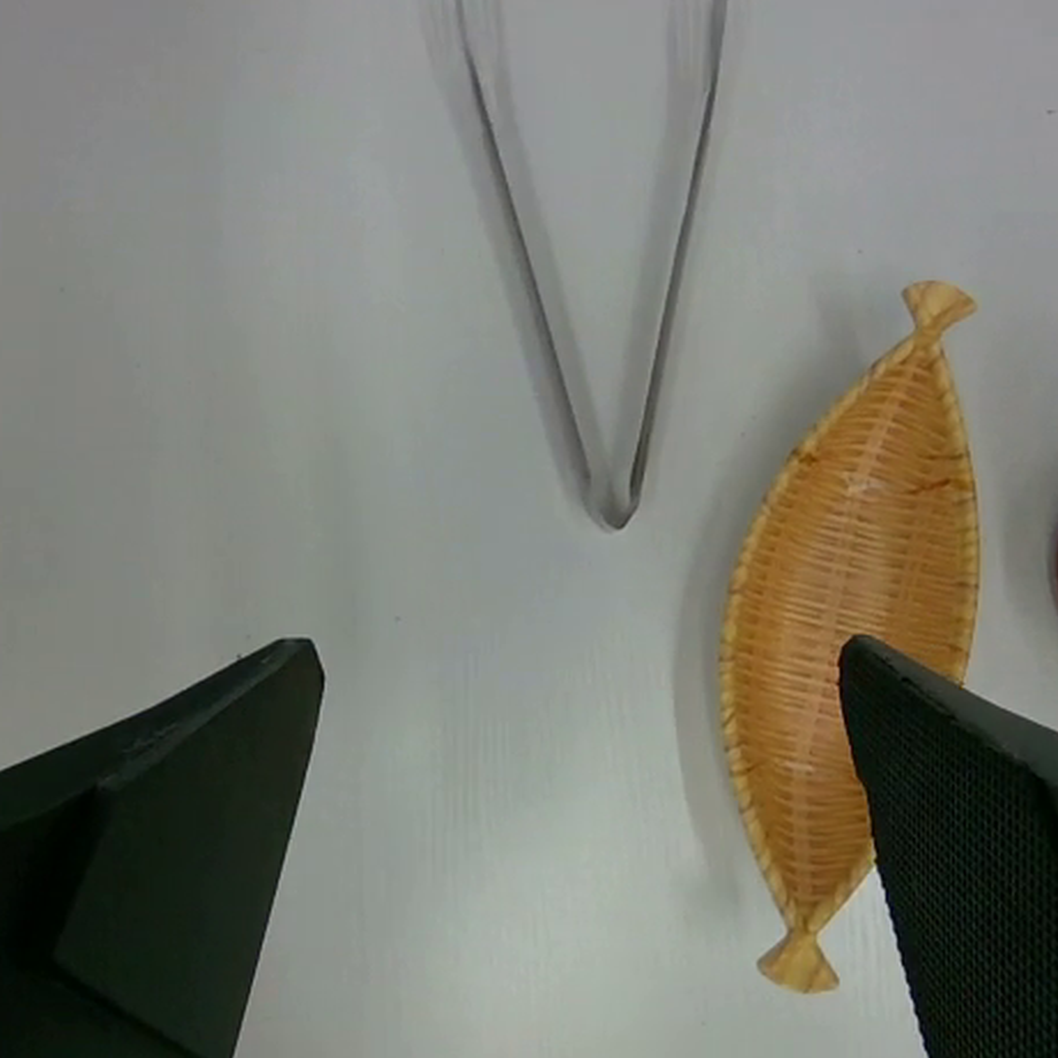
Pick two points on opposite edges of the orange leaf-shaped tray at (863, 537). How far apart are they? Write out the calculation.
Real size ~ 26.0 cm
Edge pixels: (791, 988), (891, 352)
Apparent size = sqrt((891 - 791)**2 + (988 - 352)**2) = 644 px
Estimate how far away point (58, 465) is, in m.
0.401
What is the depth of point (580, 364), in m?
0.420
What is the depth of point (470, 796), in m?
0.397
